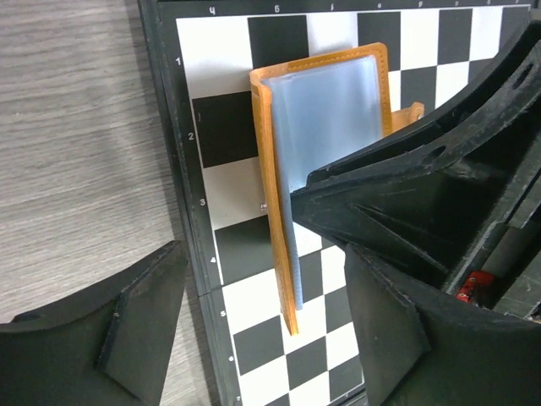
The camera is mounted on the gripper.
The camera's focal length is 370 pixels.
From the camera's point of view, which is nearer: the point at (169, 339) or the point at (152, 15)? The point at (169, 339)
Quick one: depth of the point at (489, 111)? 107 millimetres
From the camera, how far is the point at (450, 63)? 259 millimetres
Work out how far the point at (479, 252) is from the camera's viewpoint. 127 millimetres
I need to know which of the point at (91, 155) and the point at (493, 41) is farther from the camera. The point at (493, 41)
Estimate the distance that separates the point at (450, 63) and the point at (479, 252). 185 millimetres
